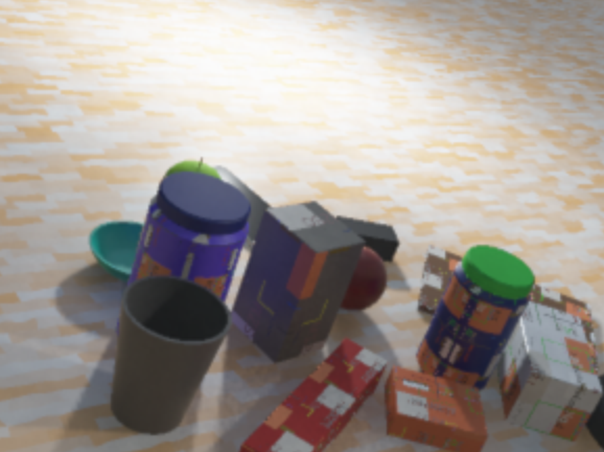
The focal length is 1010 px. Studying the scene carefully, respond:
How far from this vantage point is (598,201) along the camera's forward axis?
4.930 ft

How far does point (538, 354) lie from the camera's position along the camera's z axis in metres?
0.949

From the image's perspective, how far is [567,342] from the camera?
38.82 inches

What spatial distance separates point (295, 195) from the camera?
47.84 inches

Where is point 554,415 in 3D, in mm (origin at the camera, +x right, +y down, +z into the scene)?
(239, 179, 942)

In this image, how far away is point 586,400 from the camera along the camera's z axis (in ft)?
3.057

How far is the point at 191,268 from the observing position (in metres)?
0.810

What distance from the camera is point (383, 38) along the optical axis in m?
1.853

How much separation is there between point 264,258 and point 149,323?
0.140m

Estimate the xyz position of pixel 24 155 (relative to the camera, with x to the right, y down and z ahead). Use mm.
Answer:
(-298, -75, 1099)

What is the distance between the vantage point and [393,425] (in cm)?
87.4

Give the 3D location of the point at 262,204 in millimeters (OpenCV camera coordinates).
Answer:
(-45, -25, 1154)

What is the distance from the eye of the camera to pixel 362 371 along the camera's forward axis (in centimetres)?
88.5
